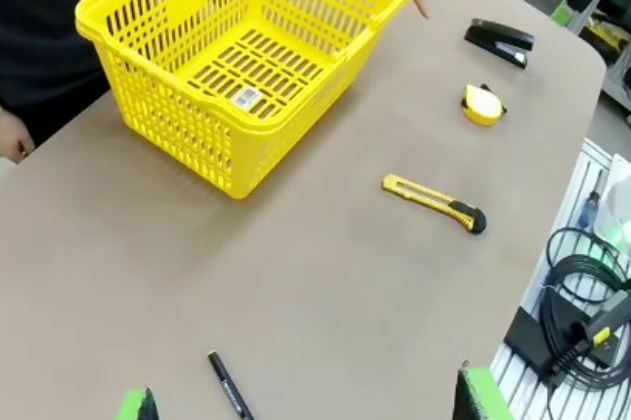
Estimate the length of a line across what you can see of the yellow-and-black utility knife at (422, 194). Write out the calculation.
True size ≈ 14.3 cm
Edges: (387, 176), (485, 226)
Size in the image = sqrt((485 - 387)^2 + (226 - 176)^2) = 110 px
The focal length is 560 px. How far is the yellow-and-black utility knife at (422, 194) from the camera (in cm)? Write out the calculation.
Distance from the camera = focal length * true size / size in the image = 560 * 14.3 / 110 = 72.8 cm
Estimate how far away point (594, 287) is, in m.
0.851
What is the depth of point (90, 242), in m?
0.613
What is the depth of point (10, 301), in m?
0.565
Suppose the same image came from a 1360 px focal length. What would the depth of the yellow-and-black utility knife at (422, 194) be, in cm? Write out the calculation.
Distance from the camera = focal length * true size / size in the image = 1360 * 14.3 / 110 = 176.8 cm
